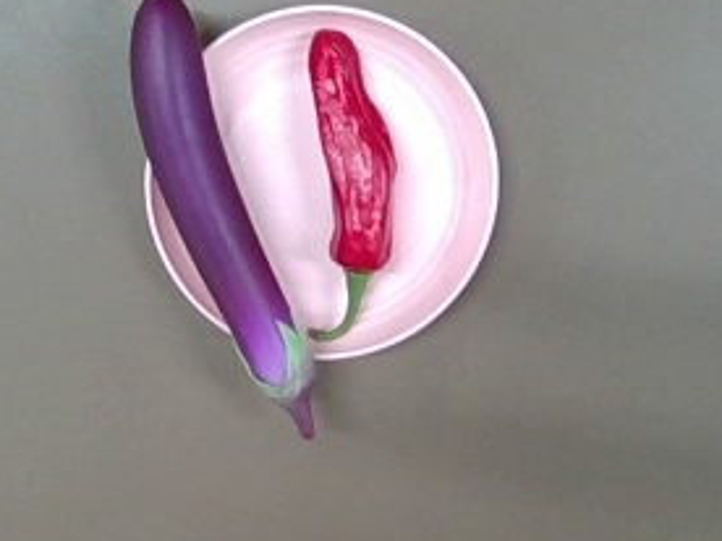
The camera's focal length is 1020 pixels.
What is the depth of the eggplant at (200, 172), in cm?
54.1
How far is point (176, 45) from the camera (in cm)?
51.1
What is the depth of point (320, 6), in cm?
54.9
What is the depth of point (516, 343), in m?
0.615
